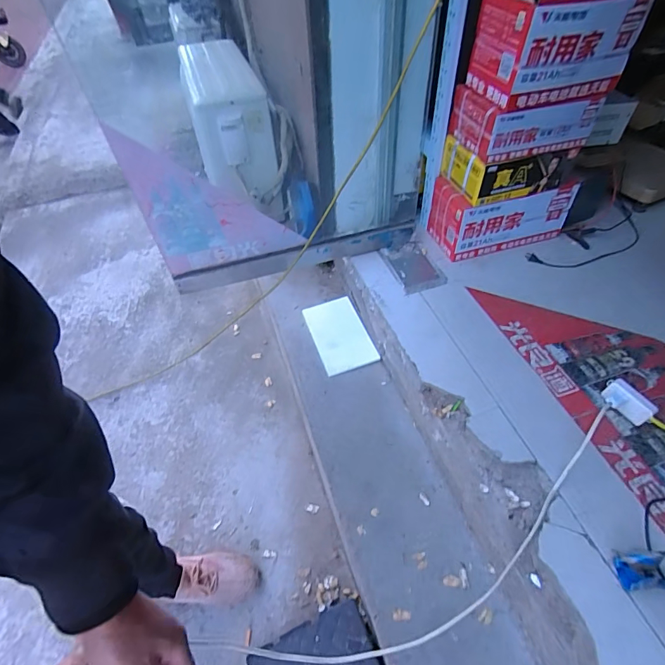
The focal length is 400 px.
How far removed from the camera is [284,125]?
1.536 m

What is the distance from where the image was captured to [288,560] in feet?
3.336

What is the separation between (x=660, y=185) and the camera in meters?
1.329

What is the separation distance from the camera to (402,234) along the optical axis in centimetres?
131.0

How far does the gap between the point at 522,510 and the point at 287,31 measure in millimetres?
1680

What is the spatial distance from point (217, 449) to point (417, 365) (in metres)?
0.659

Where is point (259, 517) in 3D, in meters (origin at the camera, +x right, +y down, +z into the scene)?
(-0.199, 0.505, 1.087)

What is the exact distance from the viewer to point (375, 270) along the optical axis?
1.275m

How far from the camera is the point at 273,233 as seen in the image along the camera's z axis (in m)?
1.181

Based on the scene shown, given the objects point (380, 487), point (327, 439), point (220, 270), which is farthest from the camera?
point (220, 270)

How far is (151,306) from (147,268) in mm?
225

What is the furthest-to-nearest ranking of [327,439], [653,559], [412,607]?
[327,439] > [412,607] > [653,559]

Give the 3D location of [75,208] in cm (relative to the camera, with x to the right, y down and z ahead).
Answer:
(-134.8, -65.0, 209.2)

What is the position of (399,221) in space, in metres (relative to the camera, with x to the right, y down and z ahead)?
(0.220, -0.366, 1.313)

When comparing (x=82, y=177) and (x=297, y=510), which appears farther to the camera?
(x=82, y=177)

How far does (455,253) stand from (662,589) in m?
0.926

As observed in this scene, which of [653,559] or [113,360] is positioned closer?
[653,559]

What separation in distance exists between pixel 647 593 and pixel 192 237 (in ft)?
4.130

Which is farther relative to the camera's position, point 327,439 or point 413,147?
point 413,147

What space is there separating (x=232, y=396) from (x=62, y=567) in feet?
3.335

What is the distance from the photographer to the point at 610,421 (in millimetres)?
890

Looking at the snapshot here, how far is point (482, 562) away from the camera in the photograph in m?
0.866

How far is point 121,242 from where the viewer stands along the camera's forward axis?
1.940 metres
